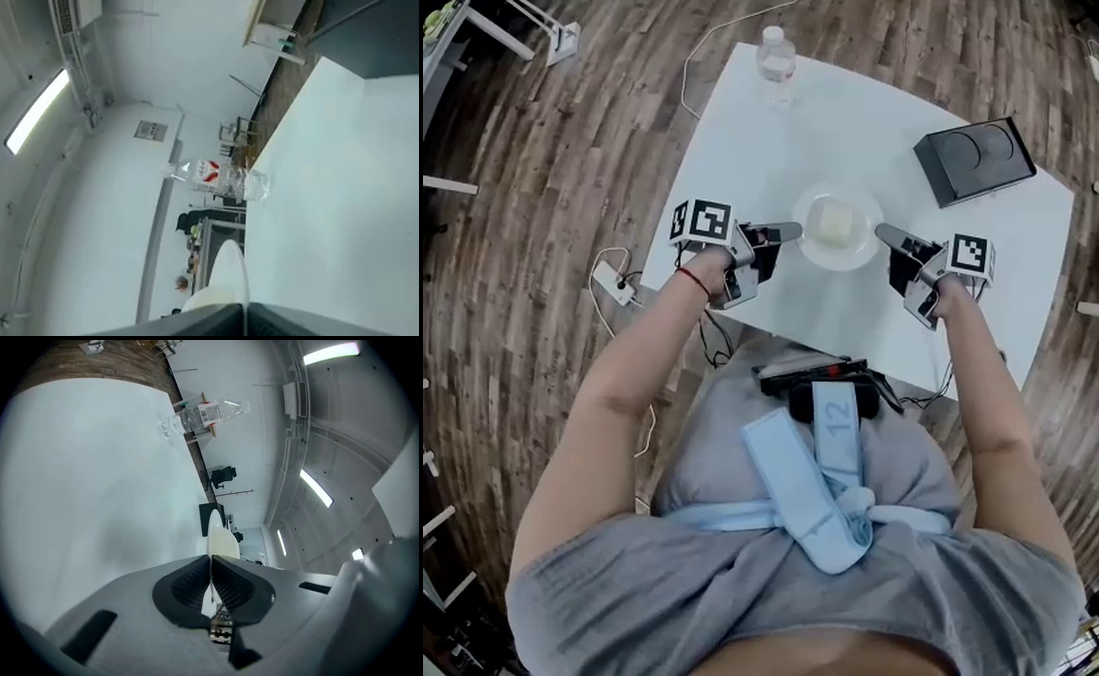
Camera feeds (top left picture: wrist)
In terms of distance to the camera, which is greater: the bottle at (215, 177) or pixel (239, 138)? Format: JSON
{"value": "pixel (239, 138)"}
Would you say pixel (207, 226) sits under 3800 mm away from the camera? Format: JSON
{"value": true}
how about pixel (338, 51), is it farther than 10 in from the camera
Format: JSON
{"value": false}
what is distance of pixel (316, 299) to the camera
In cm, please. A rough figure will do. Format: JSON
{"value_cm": 17}
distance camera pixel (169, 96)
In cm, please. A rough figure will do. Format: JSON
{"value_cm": 370}
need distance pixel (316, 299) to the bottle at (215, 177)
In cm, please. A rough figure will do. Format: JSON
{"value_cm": 26}
